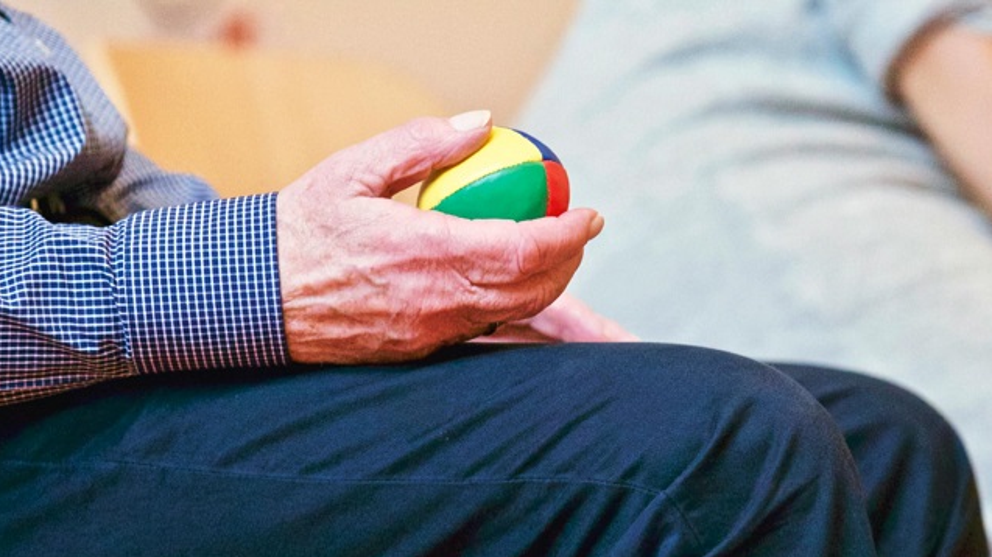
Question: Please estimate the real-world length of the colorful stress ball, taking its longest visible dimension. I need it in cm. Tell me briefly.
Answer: I make the colorful stress ball about 7.2 centimetres.

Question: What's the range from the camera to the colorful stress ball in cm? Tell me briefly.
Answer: Looks like 89.0 centimetres.

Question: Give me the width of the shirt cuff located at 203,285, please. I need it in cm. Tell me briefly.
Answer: The shirt cuff located at 203,285: about 8.3 centimetres.

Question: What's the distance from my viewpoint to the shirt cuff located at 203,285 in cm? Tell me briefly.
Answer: Estimated at 86.1 centimetres.

